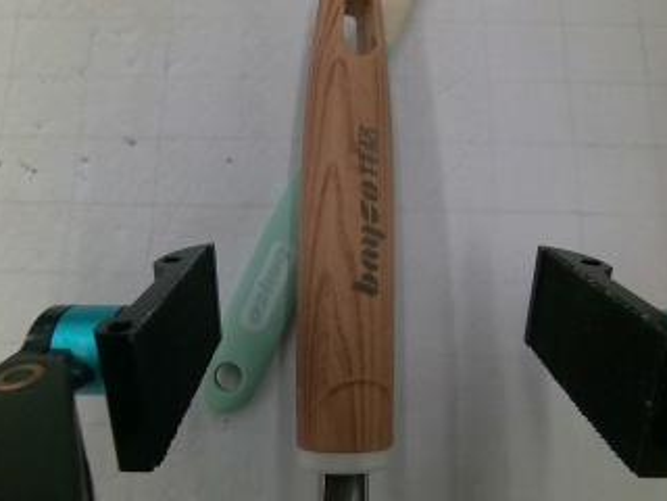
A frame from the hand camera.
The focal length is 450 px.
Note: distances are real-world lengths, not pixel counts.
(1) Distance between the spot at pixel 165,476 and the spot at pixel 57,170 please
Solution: 90 mm
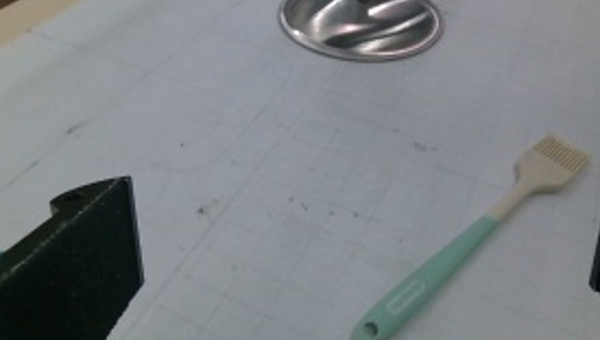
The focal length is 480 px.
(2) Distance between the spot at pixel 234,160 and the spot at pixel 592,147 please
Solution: 241 mm
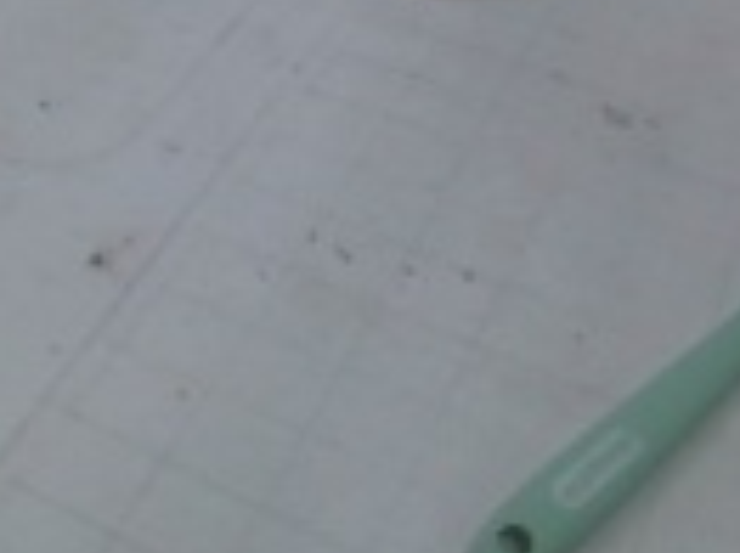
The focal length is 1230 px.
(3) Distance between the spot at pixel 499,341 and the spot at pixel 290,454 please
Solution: 57 mm
